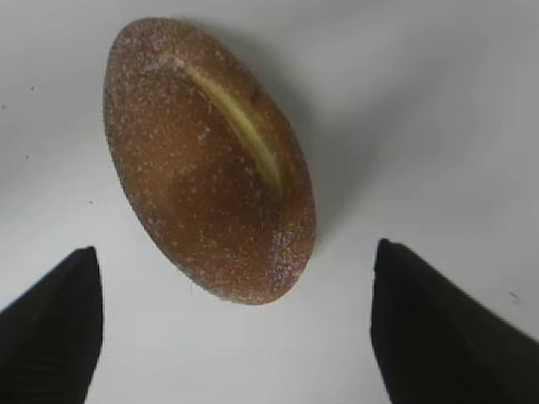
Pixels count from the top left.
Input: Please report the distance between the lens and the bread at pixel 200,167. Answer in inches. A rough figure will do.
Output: Around 7 in.
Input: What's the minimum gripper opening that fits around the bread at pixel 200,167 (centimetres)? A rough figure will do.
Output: Around 6 cm.
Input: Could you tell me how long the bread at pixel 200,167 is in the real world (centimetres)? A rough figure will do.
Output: Around 11 cm.
